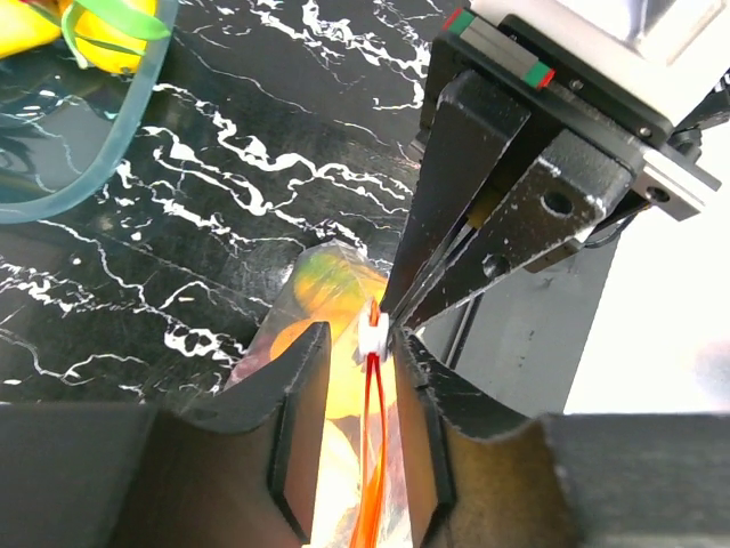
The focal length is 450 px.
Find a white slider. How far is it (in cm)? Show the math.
Pixel: (371, 331)
Endpoints: (358, 335), (386, 336)
Span in pixels = √((386 − 358)² + (336 − 335)²) = 28 px
Physical span ≈ 1.1 cm
Distance from the camera = focal length × physical span ÷ span in pixels = 450 × 1.1 ÷ 28 = 17.7 cm
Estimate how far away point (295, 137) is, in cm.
39.4
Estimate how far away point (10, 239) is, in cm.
34.4
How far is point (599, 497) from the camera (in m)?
0.032
